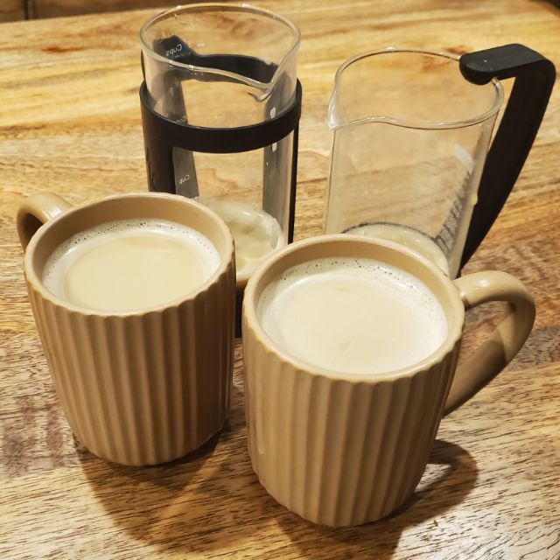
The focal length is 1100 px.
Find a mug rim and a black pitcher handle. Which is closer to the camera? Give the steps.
Mug rim: pixel (337, 374), depth ≈ 40.4 cm
Black pitcher handle: pixel (510, 126), depth ≈ 52.8 cm
Depths: 40.4 < 52.8
Closer: mug rim
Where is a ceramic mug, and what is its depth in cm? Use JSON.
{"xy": [364, 413], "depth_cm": 41.1}
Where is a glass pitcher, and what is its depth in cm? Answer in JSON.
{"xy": [224, 119], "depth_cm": 56.3}
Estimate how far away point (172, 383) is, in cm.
45.3
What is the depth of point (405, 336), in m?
0.443
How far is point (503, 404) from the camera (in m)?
0.525
